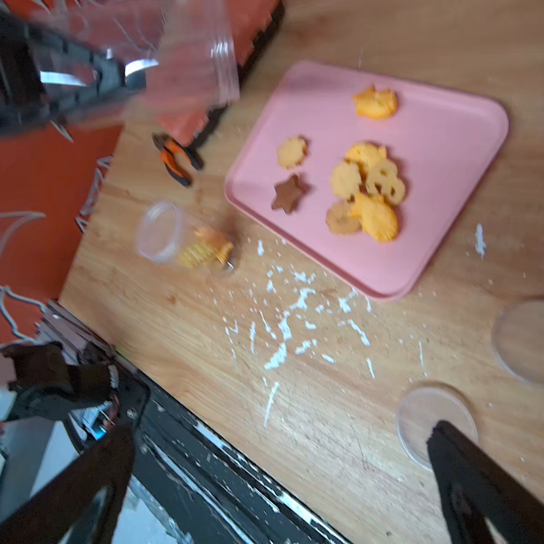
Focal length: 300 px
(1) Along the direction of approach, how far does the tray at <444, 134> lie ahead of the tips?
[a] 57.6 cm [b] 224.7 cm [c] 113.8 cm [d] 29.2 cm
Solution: d
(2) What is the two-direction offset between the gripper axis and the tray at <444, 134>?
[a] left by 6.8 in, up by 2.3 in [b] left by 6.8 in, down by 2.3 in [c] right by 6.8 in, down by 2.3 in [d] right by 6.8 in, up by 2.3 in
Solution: d
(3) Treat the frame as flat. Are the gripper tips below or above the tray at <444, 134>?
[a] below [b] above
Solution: a
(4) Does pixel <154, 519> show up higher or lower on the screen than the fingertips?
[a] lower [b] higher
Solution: a
